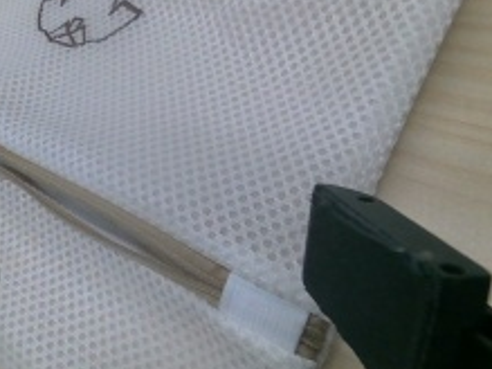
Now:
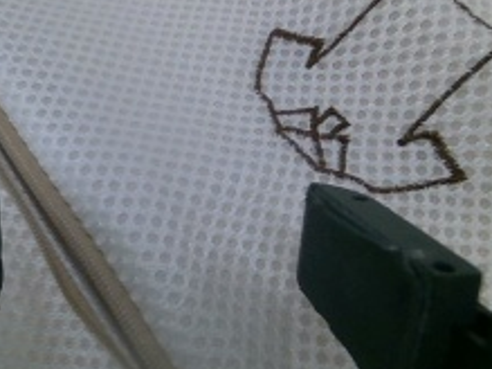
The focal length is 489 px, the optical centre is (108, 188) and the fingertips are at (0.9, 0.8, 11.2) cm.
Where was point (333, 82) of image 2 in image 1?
[74, 5]
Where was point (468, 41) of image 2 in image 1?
out of view
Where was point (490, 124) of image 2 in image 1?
out of view
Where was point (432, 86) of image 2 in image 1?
out of view
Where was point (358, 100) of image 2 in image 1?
[86, 6]
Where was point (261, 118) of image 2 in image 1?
[42, 39]
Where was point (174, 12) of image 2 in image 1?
out of view
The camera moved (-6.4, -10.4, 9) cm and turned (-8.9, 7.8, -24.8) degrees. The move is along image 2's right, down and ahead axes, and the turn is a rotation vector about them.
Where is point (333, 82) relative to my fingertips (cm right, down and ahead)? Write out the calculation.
Same point in image 1: (74, 5)
Lens distortion: small
Corrected for the turn = (74, 5) rotated by (8.9, -7.8, 24.8) degrees = (108, -99)
Parallax in x = 108 − 333 = -225 px
Pixels from centre = 108 − 108 = 0 px
Depth = (focal length × move right − pixels from centre × move ahead) / parallax = (489 × (-6.4) − 0 × 9) / (-225) = (-3129.6 − 0) / (-225) = -3129.6 / (-225) = 13.9 cm
Right of the camera = (x − centre x) × depth / focal length = (333 − 108) × 13.9 / 489 = 6.4 cm
Down from the camera = (y − centre y) × depth / focal length = (82 − 188) × 13.9 / 489 = -3.0 cm
From the fingertips = (right, down, depth) − fingertips = (6.4, -3.0, 13.9) − (0.9, 0.8, 11.2) = (5.5, -3.8, 2.7) cm
Between the fingers? no
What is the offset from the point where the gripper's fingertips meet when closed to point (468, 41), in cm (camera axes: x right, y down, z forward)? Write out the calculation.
Same point in image 1: out of view, so can't triangulate
Depth ≈ 12.7 cm
Right of the camera ≈ 9.5 cm
Down from the camera ≈ -3.8 cm
From the fingertips = (right, down, depth) − fingertips = (9.5, -3.8, 12.7) − (0.9, 0.8, 11.2) = (8.6, -4.6, 1.5) cm
Between the fingers? no
